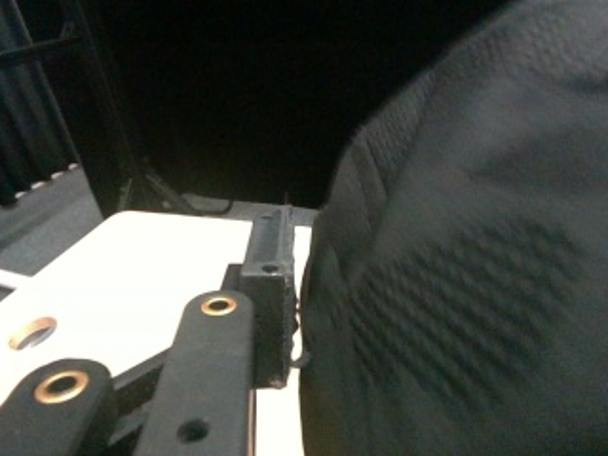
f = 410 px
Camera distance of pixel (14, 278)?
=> Approx. 154.1 cm.
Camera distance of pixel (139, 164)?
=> Approx. 140.4 cm.
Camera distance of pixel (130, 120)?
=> Approx. 133.7 cm.
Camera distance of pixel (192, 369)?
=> Approx. 6.2 cm.
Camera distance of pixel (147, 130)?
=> Approx. 135.3 cm.
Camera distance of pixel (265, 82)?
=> Approx. 104.1 cm.
